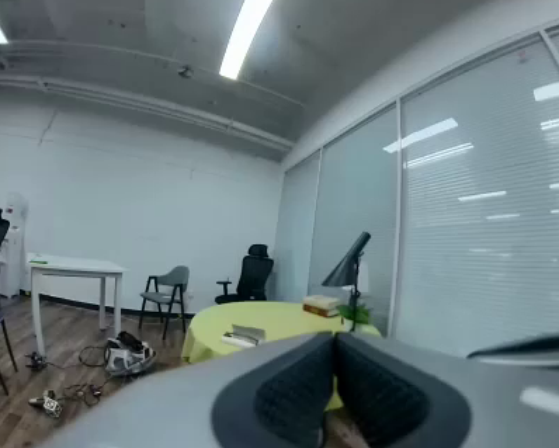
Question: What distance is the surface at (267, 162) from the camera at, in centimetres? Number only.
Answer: 352.7

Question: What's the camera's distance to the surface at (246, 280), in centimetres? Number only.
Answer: 294.7

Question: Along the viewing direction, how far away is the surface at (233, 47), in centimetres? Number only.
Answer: 165.4

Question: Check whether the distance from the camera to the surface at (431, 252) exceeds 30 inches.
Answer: yes

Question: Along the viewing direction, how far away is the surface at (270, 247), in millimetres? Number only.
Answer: 3381

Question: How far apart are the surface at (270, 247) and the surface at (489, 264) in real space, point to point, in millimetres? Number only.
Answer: 2932

